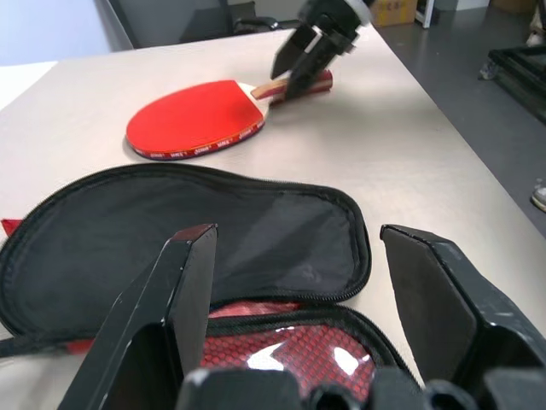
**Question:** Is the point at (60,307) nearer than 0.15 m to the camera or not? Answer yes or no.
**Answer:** no

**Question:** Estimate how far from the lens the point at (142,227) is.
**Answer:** 25.8 cm

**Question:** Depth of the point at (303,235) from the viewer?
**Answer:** 23.4 cm

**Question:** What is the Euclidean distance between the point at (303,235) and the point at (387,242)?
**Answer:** 13.2 cm

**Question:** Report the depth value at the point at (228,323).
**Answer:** 17.4 cm

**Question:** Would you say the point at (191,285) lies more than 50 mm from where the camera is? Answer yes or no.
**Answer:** yes

